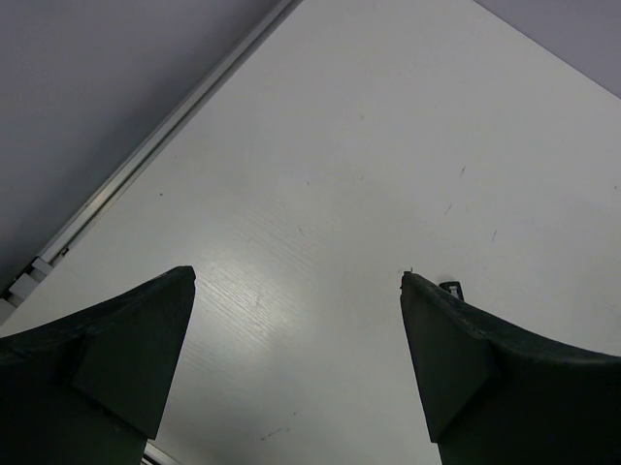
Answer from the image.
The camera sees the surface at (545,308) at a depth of 17.2 inches.
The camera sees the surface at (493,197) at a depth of 18.3 inches.
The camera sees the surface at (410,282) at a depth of 5.3 inches.
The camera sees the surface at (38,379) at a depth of 2.6 inches.
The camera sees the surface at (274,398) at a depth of 14.3 inches.
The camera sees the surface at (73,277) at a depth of 14.3 inches.
